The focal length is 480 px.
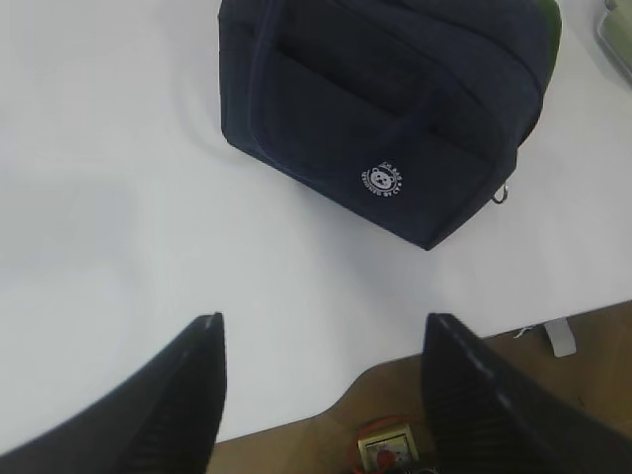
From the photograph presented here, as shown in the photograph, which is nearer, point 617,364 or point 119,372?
point 119,372

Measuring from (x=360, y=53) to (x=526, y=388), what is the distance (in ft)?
0.906

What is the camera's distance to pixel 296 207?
17.32 inches

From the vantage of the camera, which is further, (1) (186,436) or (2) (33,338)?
(2) (33,338)

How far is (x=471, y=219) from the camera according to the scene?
0.443m

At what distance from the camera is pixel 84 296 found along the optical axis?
40.1cm

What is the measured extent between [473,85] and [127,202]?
304 mm

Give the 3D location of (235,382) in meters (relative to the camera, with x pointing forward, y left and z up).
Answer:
(0.383, 0.063, -0.127)

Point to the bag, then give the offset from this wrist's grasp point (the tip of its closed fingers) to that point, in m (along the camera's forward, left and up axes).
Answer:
(396,98), offset (0.208, -0.051, 0.118)

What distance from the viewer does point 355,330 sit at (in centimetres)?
40.2

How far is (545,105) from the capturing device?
491 mm

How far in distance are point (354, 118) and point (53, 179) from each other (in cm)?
27.7

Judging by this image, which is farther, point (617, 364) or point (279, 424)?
point (617, 364)

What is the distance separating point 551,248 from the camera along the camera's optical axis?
435mm

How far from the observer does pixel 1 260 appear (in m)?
0.408

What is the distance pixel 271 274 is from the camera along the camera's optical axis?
41.6 centimetres

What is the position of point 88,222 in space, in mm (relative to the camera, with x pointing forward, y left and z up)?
(425, 198, -2)

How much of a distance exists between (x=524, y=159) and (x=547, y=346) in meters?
0.736
